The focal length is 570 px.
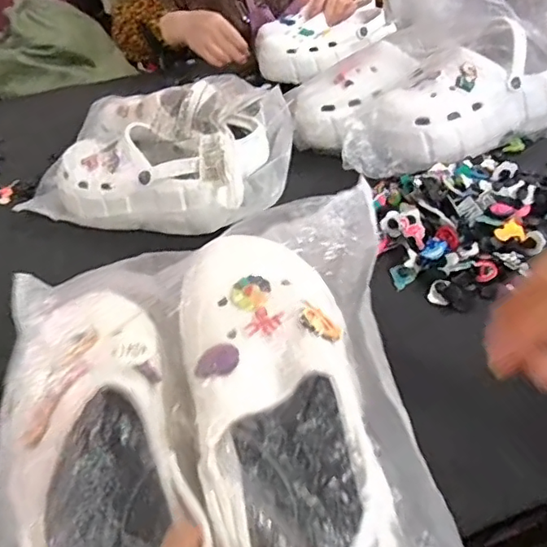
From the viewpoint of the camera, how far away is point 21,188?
791mm

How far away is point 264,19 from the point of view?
1209mm

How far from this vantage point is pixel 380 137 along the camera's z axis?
656 mm

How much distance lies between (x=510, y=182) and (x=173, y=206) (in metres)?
0.368

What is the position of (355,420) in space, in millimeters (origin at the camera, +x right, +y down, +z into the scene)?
(45, 78, 321)

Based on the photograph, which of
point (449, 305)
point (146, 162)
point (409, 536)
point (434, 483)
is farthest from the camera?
point (146, 162)

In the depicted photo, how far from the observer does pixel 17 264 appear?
65.6cm

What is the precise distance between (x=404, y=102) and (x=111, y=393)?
0.487m

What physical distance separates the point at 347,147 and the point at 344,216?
0.234m

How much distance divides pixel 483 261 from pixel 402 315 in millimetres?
93

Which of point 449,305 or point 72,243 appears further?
point 72,243

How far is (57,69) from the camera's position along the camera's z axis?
2.042m

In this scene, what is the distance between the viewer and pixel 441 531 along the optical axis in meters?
0.310

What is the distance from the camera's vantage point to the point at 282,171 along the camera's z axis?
2.281 ft

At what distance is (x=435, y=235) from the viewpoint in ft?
1.788

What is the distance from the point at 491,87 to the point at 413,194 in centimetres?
18.5

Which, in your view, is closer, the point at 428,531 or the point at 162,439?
the point at 428,531

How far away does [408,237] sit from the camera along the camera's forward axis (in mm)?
556

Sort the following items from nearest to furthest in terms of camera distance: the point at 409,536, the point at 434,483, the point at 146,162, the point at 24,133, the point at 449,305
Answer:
the point at 409,536
the point at 434,483
the point at 449,305
the point at 146,162
the point at 24,133

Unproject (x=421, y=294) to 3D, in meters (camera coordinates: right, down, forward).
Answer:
(0.135, 0.018, 0.521)

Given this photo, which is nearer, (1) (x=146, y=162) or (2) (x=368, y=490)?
(2) (x=368, y=490)

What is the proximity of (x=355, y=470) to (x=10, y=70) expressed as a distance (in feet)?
6.924

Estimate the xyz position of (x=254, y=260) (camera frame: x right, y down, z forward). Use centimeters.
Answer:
(-1.3, -1.0, 40.1)
